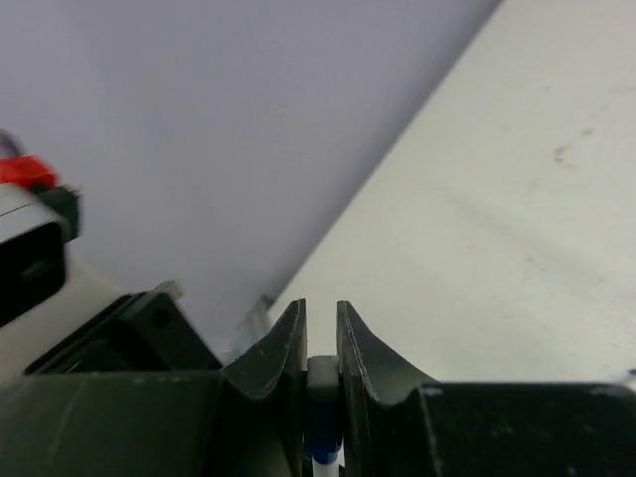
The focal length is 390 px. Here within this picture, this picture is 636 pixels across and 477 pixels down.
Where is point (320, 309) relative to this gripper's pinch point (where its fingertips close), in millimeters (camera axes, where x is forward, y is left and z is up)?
(483, 8, -87)

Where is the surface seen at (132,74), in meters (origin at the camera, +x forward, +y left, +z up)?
(0.548, 0.274, 0.242)

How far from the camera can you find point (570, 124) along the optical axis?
0.42m

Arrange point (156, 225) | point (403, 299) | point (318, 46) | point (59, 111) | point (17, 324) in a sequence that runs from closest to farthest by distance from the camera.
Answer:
point (17, 324) → point (403, 299) → point (59, 111) → point (318, 46) → point (156, 225)

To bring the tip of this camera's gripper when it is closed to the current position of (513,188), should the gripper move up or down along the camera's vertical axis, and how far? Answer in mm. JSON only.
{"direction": "up", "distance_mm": 82}

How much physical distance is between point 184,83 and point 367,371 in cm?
59.9

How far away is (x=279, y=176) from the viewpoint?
67.8cm

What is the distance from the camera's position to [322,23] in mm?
595

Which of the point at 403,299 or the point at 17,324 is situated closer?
the point at 17,324

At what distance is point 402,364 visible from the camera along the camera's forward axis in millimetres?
86

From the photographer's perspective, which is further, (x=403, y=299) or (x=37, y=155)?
(x=37, y=155)

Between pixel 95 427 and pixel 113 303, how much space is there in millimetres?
150

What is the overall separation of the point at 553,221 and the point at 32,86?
66.3cm

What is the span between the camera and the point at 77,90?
1.757 ft

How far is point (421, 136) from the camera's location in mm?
627

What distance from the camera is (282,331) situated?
107 millimetres

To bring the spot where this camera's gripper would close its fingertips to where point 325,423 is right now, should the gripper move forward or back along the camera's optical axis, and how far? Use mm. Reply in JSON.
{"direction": "back", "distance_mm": 43}

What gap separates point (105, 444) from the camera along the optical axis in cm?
3.0

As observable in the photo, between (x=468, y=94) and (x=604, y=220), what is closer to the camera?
(x=604, y=220)

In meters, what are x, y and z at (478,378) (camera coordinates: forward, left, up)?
(0.375, -0.147, -0.129)

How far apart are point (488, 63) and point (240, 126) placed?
1.280 feet

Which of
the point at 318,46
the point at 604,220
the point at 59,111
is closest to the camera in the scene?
the point at 604,220

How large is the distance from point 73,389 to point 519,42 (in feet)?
2.17

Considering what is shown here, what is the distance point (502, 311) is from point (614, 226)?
0.405ft

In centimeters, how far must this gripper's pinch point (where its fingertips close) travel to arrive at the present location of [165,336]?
6.8

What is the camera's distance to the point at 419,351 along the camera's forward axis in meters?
0.44

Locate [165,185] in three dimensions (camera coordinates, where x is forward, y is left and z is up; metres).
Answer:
(0.627, 0.258, 0.095)
